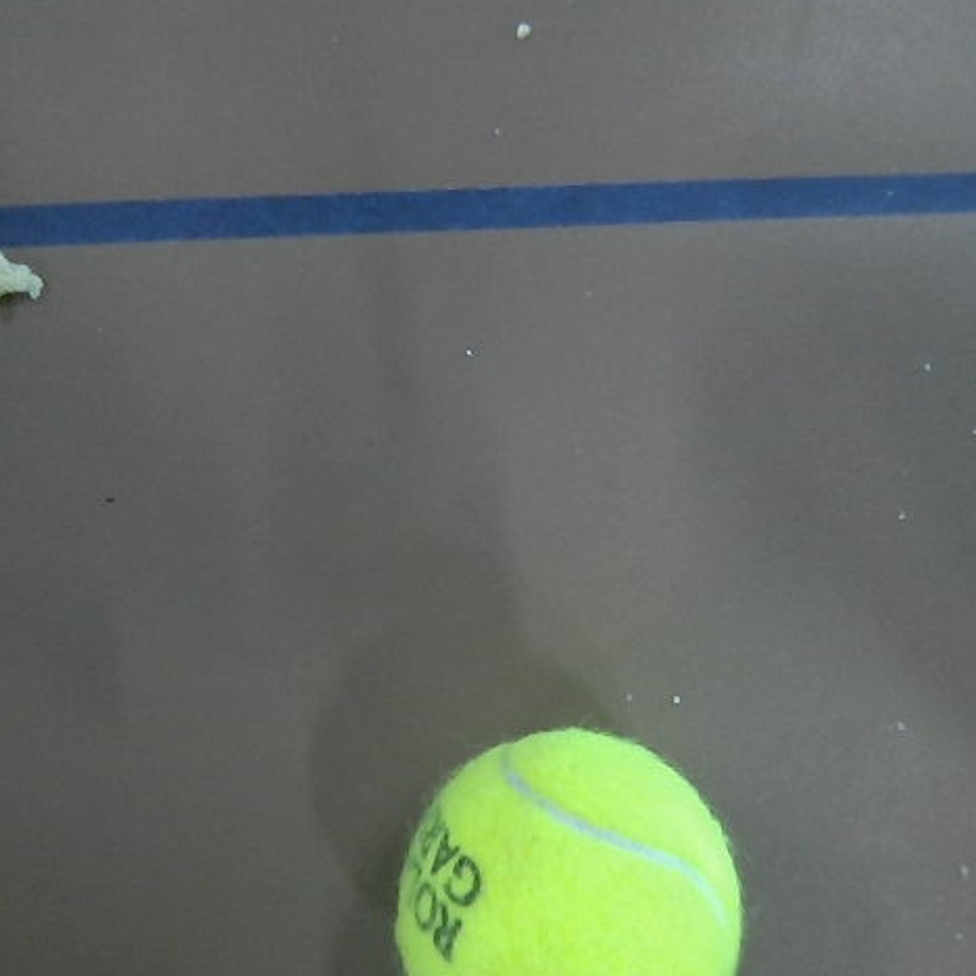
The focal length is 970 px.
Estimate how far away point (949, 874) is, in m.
0.233
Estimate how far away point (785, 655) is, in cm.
23.2
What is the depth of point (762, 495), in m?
0.232
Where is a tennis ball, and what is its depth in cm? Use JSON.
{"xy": [566, 856], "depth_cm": 17.1}
